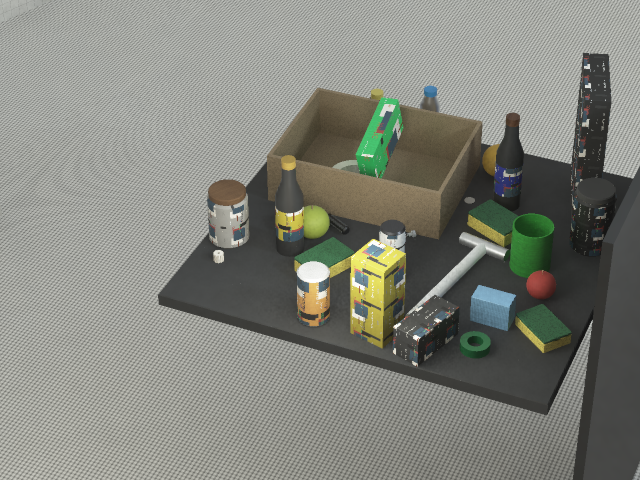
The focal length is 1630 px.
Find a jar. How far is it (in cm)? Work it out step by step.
Location: (592, 215)
Endpoints: (589, 255), (597, 178)
Size in pixels = √((597 − 589)² + (255 − 178)²) = 77 px
Real size ≈ 16.4 cm
Depth = focal length × real size ÷ size in pixels = 1630 × 16.4 ÷ 77 = 347.2 cm
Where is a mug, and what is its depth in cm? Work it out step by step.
Location: (531, 244)
Endpoints: (529, 275), (534, 214)
Size in pixels = √((534 − 529)² + (275 − 214)²) = 61 px
Real size ≈ 13.1 cm
Depth = focal length × real size ÷ size in pixels = 1630 × 13.1 ÷ 61 = 350.0 cm
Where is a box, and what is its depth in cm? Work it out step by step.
Location: (426, 330)
Endpoints: (396, 354), (456, 306)
Size in pixels = √((456 − 396)² + (354 − 306)²) = 77 px
Real size ≈ 15.3 cm
Depth = focal length × real size ÷ size in pixels = 1630 × 15.3 ÷ 77 = 323.9 cm
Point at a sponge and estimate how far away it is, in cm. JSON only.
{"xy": [327, 256], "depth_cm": 341.5}
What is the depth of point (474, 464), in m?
3.995
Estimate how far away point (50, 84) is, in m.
5.402
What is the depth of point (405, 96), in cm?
533.1
